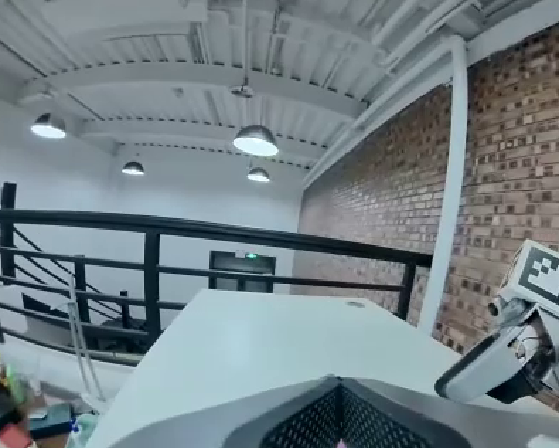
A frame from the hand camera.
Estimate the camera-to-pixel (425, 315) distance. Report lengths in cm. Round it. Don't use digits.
Eighty-eight centimetres
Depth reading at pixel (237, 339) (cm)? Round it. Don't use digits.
Thirty-six centimetres
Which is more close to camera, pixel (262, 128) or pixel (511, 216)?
Pixel (511, 216)
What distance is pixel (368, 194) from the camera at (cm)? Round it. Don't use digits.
Two hundred twenty-three centimetres
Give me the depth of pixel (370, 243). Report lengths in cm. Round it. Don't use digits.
Two hundred centimetres
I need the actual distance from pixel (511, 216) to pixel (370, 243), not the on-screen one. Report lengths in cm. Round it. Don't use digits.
One hundred forty centimetres
